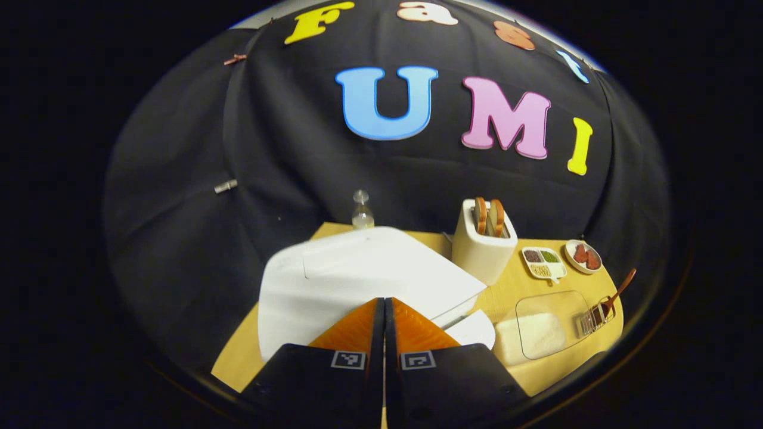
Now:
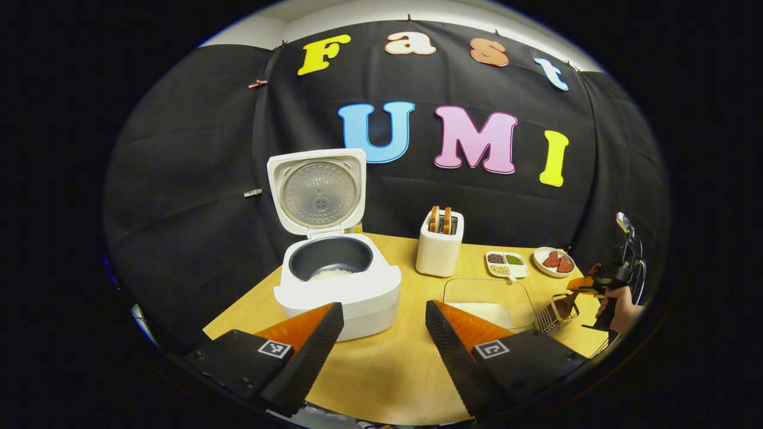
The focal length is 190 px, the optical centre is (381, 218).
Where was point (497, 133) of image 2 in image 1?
[531, 114]
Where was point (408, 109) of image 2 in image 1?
[429, 76]
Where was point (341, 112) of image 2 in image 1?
[339, 77]
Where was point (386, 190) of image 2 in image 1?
[398, 173]
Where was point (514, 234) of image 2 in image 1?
[536, 223]
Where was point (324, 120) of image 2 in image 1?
[317, 89]
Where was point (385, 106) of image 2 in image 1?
[400, 71]
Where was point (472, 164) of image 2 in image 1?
[504, 146]
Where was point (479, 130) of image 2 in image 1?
[513, 108]
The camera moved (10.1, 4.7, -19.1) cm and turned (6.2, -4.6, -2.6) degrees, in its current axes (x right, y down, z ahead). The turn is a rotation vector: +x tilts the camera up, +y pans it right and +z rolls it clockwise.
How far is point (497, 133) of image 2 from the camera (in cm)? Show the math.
Same point in image 1: (531, 114)
Lens distortion: too large to triangulate
Depth ≈ 60.4 cm
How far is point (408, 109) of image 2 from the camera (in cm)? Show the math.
Same point in image 1: (429, 76)
Lens distortion: too large to triangulate
Depth ≈ 65.8 cm
